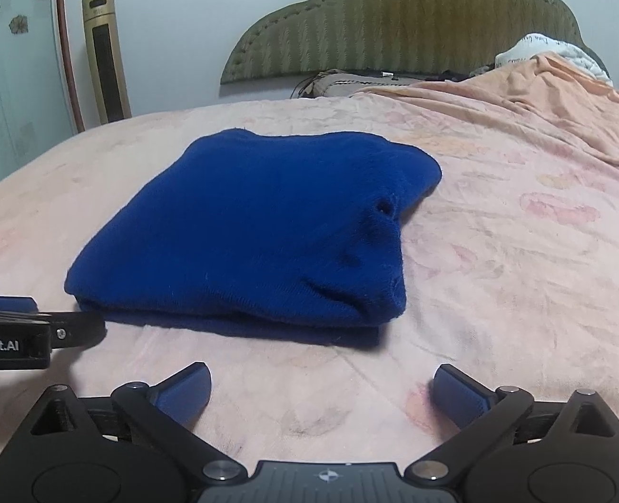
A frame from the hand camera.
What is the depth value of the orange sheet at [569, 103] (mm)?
499 mm

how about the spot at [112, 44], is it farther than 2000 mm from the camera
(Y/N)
N

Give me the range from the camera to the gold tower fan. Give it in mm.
1062 mm

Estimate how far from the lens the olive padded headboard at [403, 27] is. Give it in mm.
1290 mm

